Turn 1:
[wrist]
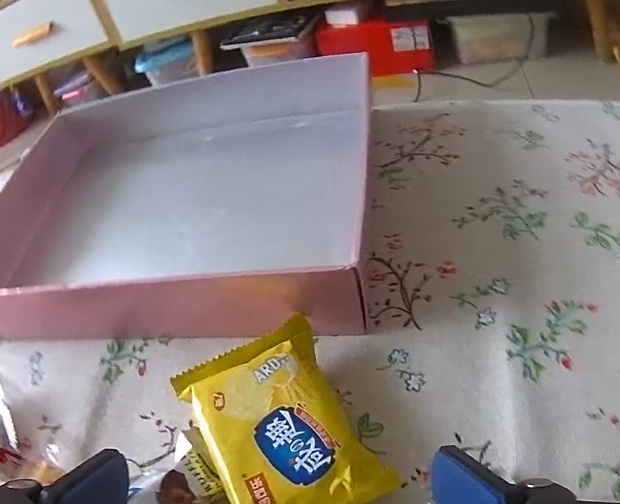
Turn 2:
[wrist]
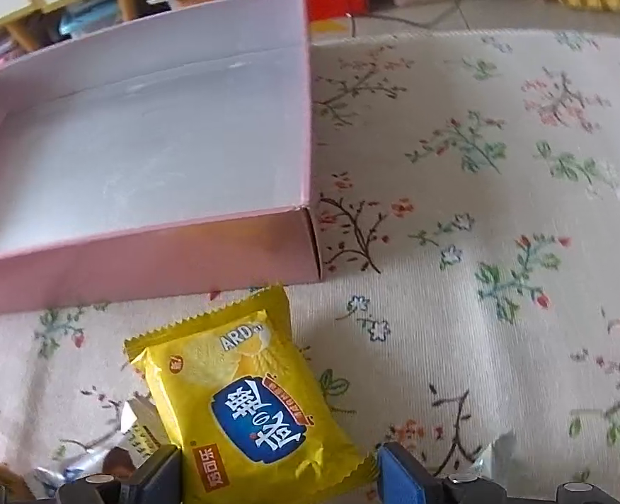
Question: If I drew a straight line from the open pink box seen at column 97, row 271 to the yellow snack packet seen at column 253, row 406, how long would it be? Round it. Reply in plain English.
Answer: The distance from the open pink box seen at column 97, row 271 to the yellow snack packet seen at column 253, row 406 is 4 inches.

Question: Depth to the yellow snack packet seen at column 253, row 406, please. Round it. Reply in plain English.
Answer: The yellow snack packet seen at column 253, row 406 appears at a camera distance of 6 inches.

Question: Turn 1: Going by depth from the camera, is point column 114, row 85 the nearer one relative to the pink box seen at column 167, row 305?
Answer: no

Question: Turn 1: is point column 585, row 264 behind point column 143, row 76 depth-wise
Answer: no

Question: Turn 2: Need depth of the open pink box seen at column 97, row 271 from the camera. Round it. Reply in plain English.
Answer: The camera is separated from the open pink box seen at column 97, row 271 by 8 inches.

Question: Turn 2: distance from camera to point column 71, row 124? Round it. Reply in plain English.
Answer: The distance from the camera to point column 71, row 124 is 13 inches.

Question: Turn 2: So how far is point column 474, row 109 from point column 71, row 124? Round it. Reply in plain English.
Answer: The direct distance between point column 474, row 109 and point column 71, row 124 works out to 10 inches.

